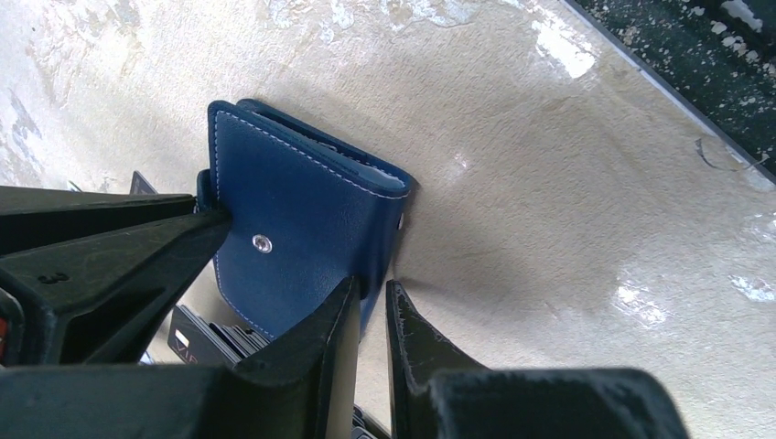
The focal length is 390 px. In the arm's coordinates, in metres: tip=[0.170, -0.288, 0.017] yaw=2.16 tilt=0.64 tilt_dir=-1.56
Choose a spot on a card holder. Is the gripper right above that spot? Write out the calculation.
Card holder: pixel (311, 194)
Going straight down, the gripper lands at: (374, 286)
Offset right in the image ≈ -0.020 m
Offset up in the image ≈ 0.036 m
Image right, in the arm's axes = (cos(yaw), sin(yaw)) = (cos(2.16), sin(2.16)) = (-0.556, 0.831)
Image up, in the arm's axes = (-sin(yaw), cos(yaw)) = (-0.831, -0.556)
Move = offset right * image right + offset up * image up = -0.020 * (-0.556, 0.831) + 0.036 * (-0.831, -0.556) = (-0.019, -0.037) m
Goal = tip + move = (0.170, -0.288) + (-0.019, -0.037) = (0.151, -0.325) m
Length of the move = sqrt((-0.019)^2 + (-0.037)^2) = 0.042 m
Lined up (within 0.02 m)? 0.042 >= 0.02, so no
